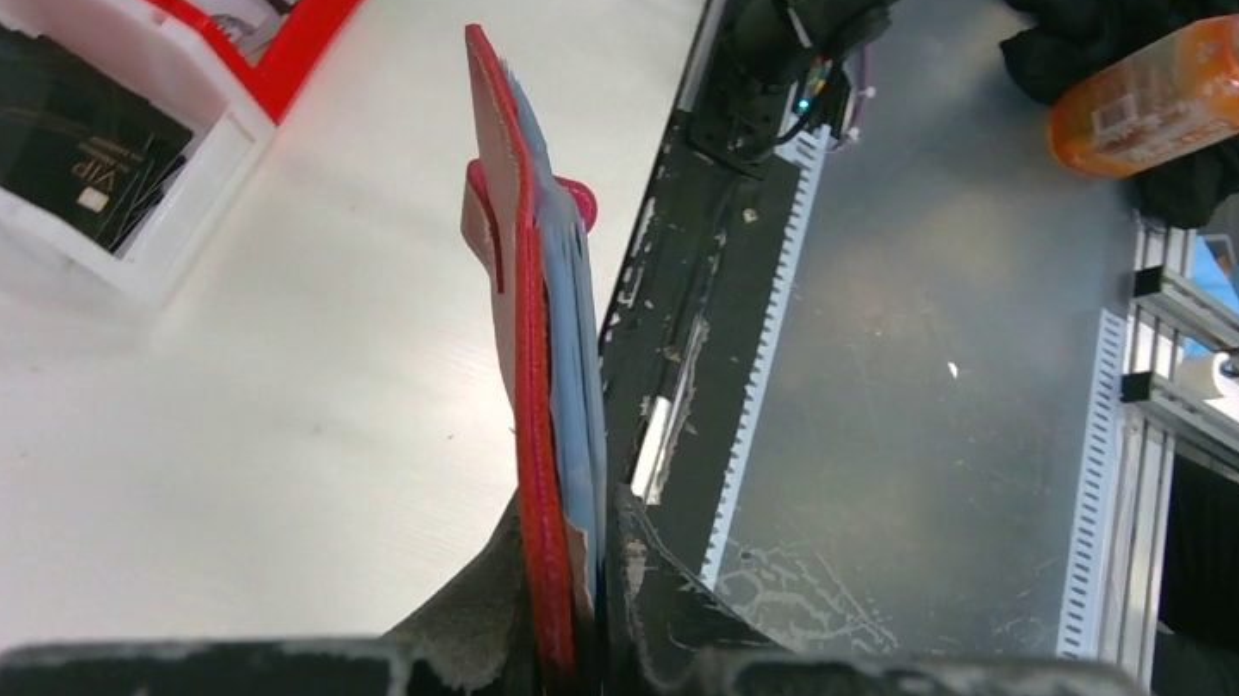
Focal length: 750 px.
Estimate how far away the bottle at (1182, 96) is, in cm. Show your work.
Actual span ≈ 9.9 cm
Endpoints: (1159, 39), (1204, 147)
Span in pixels = √((1204 − 1159)² + (147 − 39)²) = 117 px
Distance = focal length × actual span ÷ span in pixels = 750 × 9.9 ÷ 117 = 63.5 cm
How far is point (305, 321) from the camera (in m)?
0.425
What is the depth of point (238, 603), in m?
0.393
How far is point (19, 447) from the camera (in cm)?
36.5
